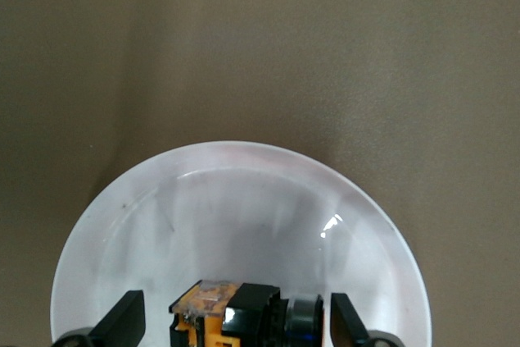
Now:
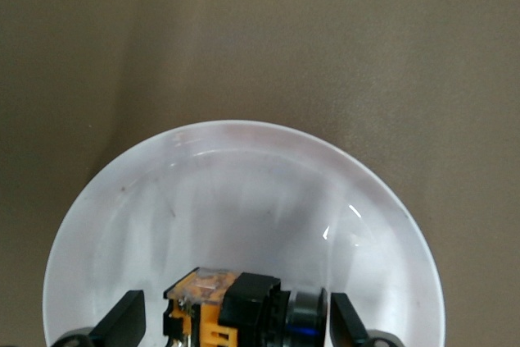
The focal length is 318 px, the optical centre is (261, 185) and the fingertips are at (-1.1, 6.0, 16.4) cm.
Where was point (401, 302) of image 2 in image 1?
[391, 308]
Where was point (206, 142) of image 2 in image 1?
[203, 161]
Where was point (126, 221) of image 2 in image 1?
[128, 235]
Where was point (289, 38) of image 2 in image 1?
[279, 58]
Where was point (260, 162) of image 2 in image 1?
[255, 179]
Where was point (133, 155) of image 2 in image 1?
[132, 175]
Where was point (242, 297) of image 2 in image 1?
[243, 307]
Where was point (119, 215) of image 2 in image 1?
[120, 231]
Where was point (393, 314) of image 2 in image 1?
[384, 320]
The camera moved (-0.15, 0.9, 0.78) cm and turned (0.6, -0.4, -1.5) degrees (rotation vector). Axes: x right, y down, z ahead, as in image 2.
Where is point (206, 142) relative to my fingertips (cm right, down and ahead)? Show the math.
In image 1: (203, 161)
Lens distortion: small
Corrected for the turn = (203, 161) rotated by (-0.6, 0.4, 1.5) degrees = (206, 163)
Shift in y = 163 - 142 = 21 px
Pixels from centre = 163 - 185 = -22 px
Depth = (focal length × move down - pixels from centre × move ahead) / shift = (318 × 0.9 - (-22) × 0.78) / 21 = (286.2 - (-17.16)) / 21 = 303.36 / 21 = 14.4 cm
Right of the camera = (x - centre x) × depth / focal length = (206 - 261) × 14.4 / 318 = -2.5 cm
Down from the camera = (y - centre y) × depth / focal length = (142 - 185) × 14.4 / 318 = -1.9 cm
Offset = (right, down, depth) - fingertips = (-2.5, -1.9, 14.4) - (-1.1, 6.0, 16.4) = (-1.4, -7.9, -2.0) cm
Between the fingers? no
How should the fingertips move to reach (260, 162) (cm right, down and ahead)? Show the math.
In image 1: (255, 179)
Lens distortion: small
Corrected for the turn = (255, 179) rotated by (-0.6, 0.4, 1.5) degrees = (257, 182)
Shift in y = 182 - 162 = 20 px
Pixels from centre = 182 - 185 = -3 px
Depth = (focal length × move down - pixels from centre × move ahead) / shift = (318 × 0.9 - (-3) × 0.78) / 20 = (286.2 - (-2.34)) / 20 = 288.54 / 20 = 14.4 cm
Right of the camera = (x - centre x) × depth / focal length = (260 - 261) × 14.4 / 318 = 0.0 cm
Down from the camera = (y - centre y) × depth / focal length = (162 - 185) × 14.4 / 318 = -1.0 cm
Offset = (right, down, depth) - fingertips = (0.0, -1.0, 14.4) - (-1.1, 6.0, 16.4) = (1.1, -7.0, -2.0) cm
Between the fingers? no
